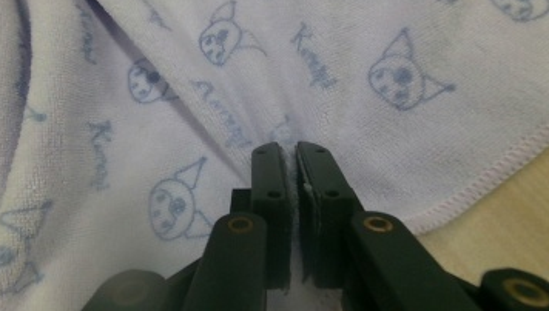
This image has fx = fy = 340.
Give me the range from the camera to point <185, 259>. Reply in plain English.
Somewhere near 116 mm.
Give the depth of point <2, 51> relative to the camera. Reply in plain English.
Estimated at 154 mm.
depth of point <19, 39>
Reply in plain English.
The camera is 159 mm from point <19, 39>.
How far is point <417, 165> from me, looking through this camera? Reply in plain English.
About 118 mm from the camera.
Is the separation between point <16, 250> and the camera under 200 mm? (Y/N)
Y
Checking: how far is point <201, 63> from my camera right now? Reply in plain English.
Looks like 143 mm.
